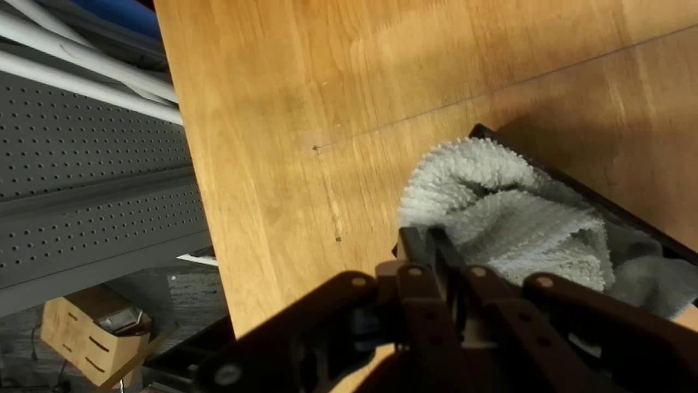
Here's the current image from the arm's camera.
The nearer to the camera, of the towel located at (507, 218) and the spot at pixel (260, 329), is the spot at pixel (260, 329).
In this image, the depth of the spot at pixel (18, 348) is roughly 87 inches.
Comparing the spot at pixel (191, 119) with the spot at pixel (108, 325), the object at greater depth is the spot at pixel (108, 325).
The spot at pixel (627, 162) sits 11 inches from the camera.
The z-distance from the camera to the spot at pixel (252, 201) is 16 inches.
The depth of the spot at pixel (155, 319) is 70 inches.
